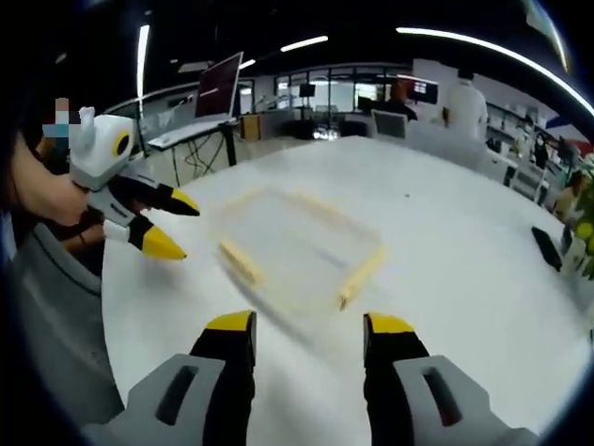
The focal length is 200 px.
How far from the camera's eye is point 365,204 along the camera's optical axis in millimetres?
359

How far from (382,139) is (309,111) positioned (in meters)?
3.096

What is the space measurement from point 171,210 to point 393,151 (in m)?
0.833

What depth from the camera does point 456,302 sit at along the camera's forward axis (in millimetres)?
167

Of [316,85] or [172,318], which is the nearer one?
[172,318]

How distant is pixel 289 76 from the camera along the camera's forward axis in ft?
14.361

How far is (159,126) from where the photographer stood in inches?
146.13

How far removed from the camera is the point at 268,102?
15.333 ft

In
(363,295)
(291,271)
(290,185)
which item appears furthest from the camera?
(290,185)

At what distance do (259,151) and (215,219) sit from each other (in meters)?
3.770

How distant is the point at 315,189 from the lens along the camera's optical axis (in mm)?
421

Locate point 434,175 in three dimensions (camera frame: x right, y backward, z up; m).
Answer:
(0.436, -0.513, 0.155)

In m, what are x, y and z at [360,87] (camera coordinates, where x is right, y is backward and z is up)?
(1.536, -3.952, 3.414)

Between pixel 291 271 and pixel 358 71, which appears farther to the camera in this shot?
pixel 358 71

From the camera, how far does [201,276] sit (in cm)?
23.1

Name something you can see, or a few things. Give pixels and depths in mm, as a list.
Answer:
- yellow latch (359, 276): 178 mm
- container (298, 247): 269 mm

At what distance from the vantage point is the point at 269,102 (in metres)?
4.673

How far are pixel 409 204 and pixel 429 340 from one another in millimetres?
282
